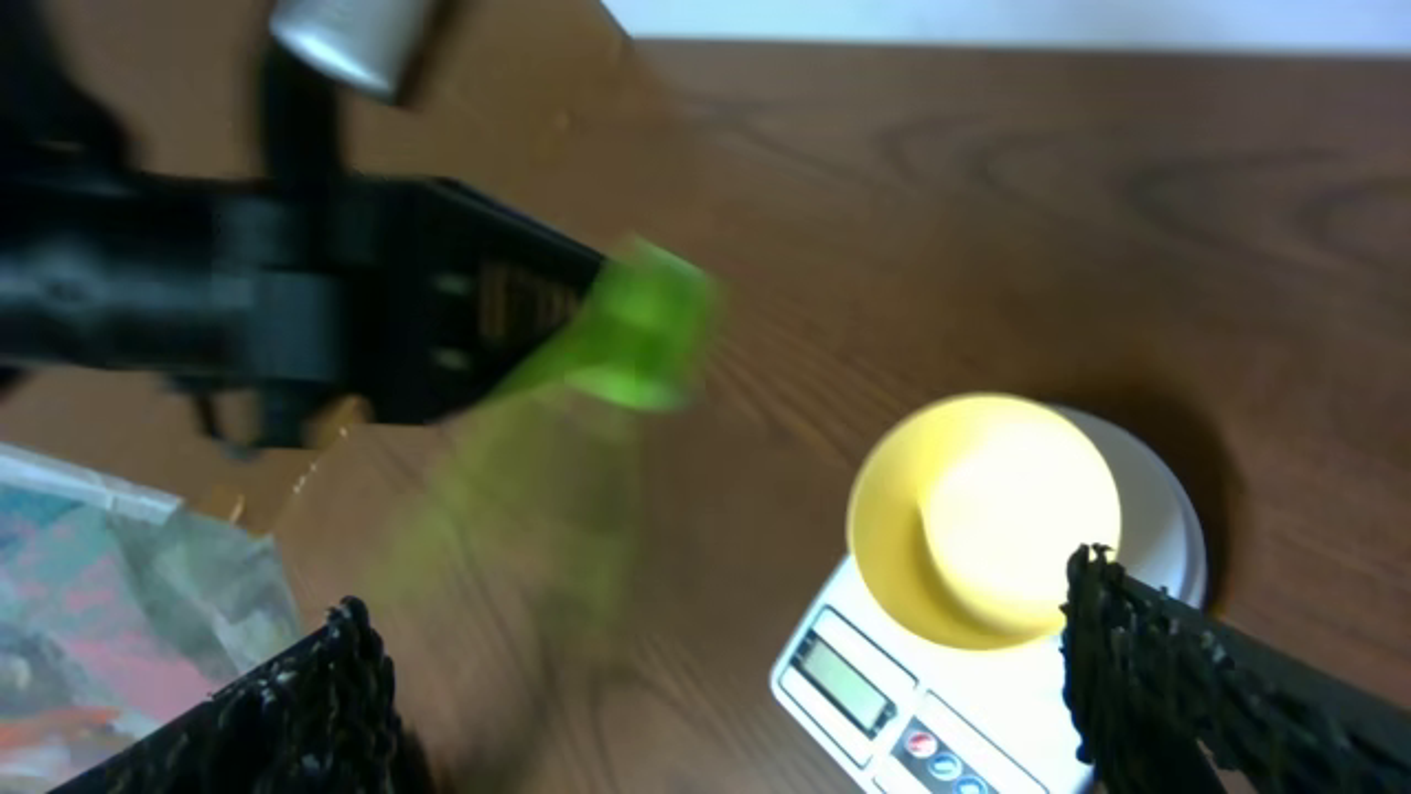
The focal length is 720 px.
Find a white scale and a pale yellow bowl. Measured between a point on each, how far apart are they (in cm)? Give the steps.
White scale: pixel (938, 720), depth ≈ 34.7 cm
Pale yellow bowl: pixel (982, 488), depth ≈ 36.2 cm
Offset across the image ≈ 11.4 cm
Depth offset = 36.2 − 34.7 = 1.5 cm
Total distance = √(offset across the image² + depth offset²) = √(11.4² + 1.5²) = 11.5 cm
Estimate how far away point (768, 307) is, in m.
0.571
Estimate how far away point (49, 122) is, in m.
0.171
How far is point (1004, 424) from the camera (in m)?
0.343
